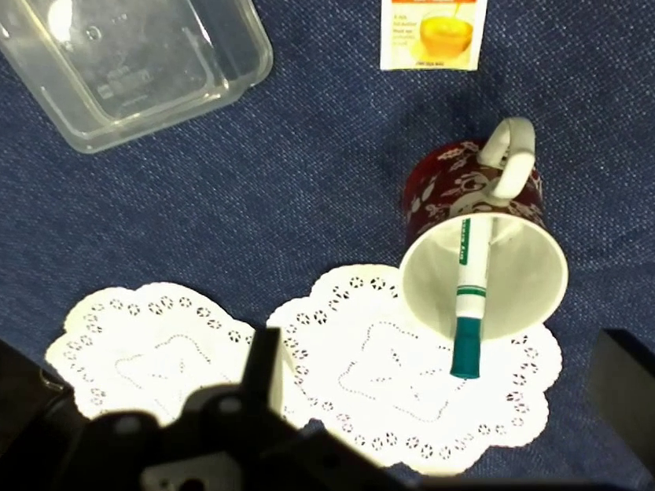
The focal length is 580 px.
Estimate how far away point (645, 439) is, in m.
0.133
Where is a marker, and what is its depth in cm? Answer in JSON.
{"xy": [474, 242], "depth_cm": 33.7}
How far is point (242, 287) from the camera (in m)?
0.458
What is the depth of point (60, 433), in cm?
103.0
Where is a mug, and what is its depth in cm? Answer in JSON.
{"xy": [474, 183], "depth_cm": 32.1}
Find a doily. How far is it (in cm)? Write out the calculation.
Position in the image: (418, 417)
Opposite edges: (268, 318), (543, 428)
Span in pixels = √((543 - 268)² + (428 - 318)²) = 296 px
True span ≈ 25.9 cm
Depth = focal length × true span / span in pixels = 580 × 25.9 / 296 = 50.8 cm
